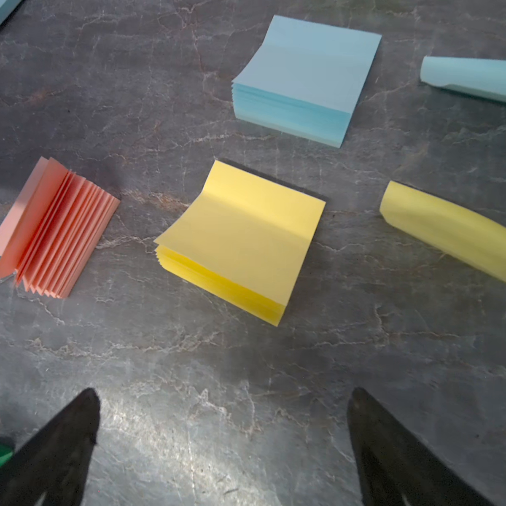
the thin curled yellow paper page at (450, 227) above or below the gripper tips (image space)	above
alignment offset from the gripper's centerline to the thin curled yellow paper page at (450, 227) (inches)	right by 5.1 and up by 1.0
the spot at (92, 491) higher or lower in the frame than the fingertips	lower
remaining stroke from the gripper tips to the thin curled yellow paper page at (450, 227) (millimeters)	86
